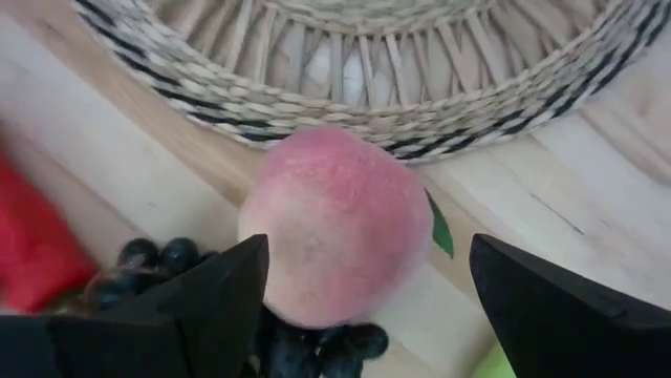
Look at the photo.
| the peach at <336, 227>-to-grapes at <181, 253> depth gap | 0.035 metres |
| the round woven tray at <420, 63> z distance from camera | 0.165 metres |
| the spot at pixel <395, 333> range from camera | 0.184 metres |
